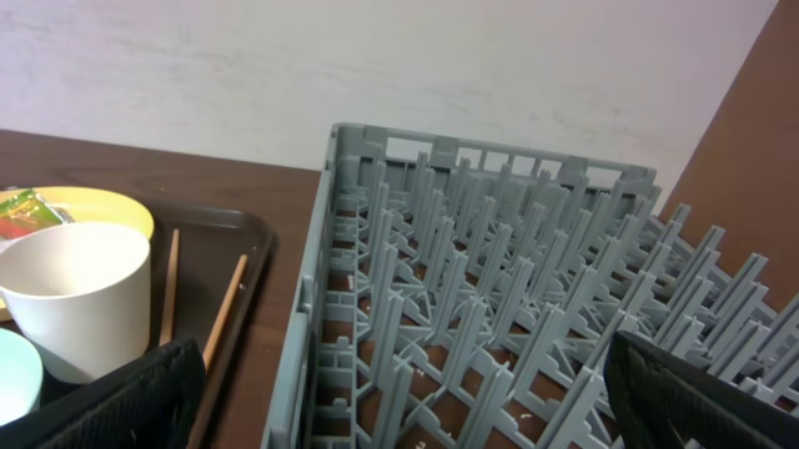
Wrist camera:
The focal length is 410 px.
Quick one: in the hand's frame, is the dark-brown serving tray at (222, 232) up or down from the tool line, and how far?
Down by 11.6 cm
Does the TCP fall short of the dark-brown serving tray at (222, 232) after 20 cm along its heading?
Yes
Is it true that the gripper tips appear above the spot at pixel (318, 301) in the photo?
No
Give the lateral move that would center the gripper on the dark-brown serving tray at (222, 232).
Left by 18.5 cm
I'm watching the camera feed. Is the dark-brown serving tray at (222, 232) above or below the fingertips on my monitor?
Above
